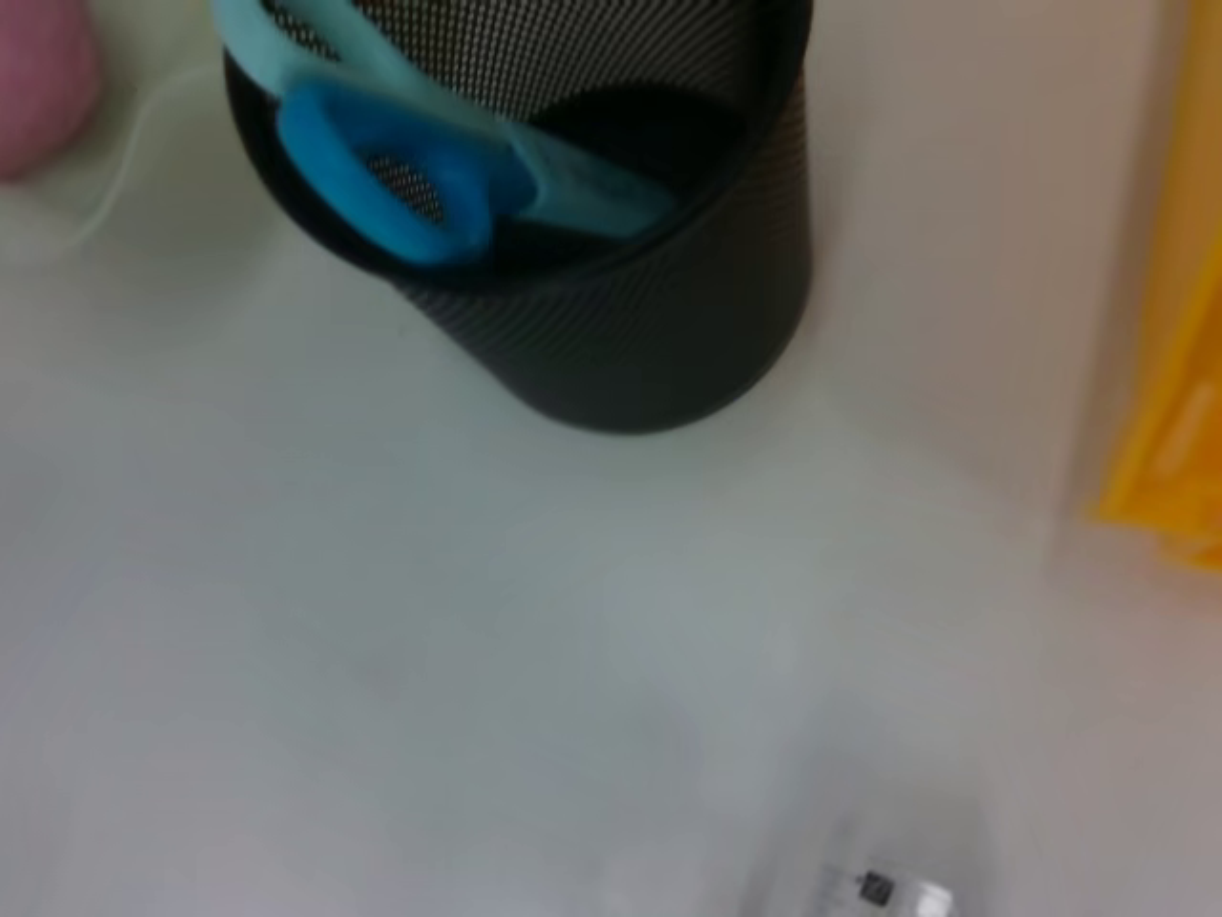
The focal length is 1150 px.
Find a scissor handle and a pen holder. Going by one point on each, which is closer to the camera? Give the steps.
Scissor handle: pixel (333, 125), depth: about 15.1 cm
Pen holder: pixel (638, 335), depth: about 18.6 cm
Depths: 15.1 < 18.6
Closer to the camera: scissor handle
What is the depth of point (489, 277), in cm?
16.0
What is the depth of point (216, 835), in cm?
24.9
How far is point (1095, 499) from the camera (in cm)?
23.2
